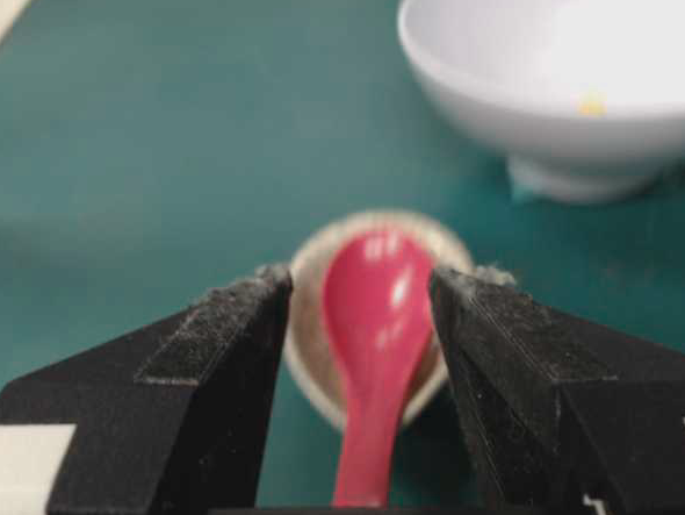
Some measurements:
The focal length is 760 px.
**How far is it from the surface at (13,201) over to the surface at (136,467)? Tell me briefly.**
approx 34 centimetres

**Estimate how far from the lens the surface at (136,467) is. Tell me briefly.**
Depth: 8 centimetres.

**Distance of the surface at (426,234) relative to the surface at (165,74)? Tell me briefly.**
roughly 27 centimetres

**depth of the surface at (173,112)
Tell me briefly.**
I'd say 44 centimetres.

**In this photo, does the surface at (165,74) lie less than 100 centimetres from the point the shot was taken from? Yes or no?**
Yes.

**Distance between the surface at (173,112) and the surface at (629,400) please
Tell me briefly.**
About 39 centimetres, straight-line.

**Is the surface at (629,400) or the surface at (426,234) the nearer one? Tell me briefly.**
The surface at (629,400) is in front.

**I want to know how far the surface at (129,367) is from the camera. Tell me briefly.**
The camera is 10 centimetres from the surface at (129,367).

